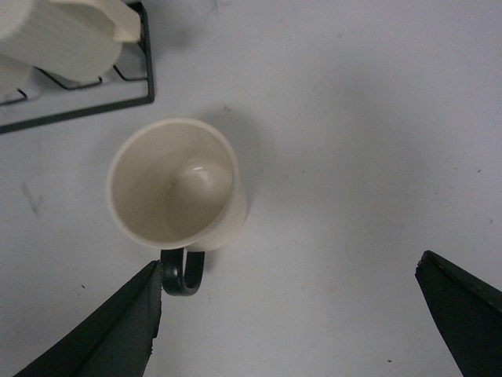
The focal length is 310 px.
Sweeping upward from the bottom border of the picture, would the cup @ column 176, row 195 be reached after the black C-shaped handle @ column 176, row 284?
Answer:
Yes
If a gradient fades the image to black at its top edge, which of the cup @ column 176, row 195 or the black C-shaped handle @ column 176, row 284 would be dimmed more?
Answer:
The cup
